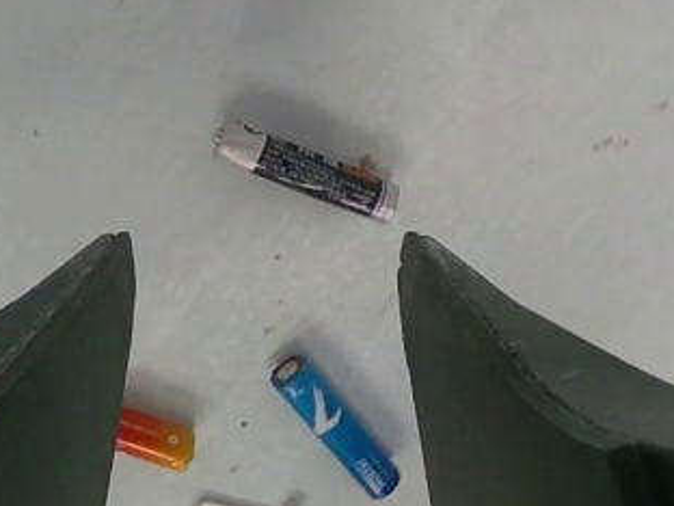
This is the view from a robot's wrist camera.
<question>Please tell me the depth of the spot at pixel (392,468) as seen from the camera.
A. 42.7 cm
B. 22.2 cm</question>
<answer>B. 22.2 cm</answer>
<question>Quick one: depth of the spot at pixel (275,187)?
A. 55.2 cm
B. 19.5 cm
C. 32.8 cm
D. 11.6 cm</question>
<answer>B. 19.5 cm</answer>
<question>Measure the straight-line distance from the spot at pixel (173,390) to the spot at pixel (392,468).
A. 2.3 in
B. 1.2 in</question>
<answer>A. 2.3 in</answer>
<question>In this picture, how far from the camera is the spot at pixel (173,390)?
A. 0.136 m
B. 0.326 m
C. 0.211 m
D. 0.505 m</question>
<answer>C. 0.211 m</answer>
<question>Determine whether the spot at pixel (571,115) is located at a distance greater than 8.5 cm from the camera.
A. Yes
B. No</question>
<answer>A. Yes</answer>
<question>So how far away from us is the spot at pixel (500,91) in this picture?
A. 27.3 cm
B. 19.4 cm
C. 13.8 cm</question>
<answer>B. 19.4 cm</answer>
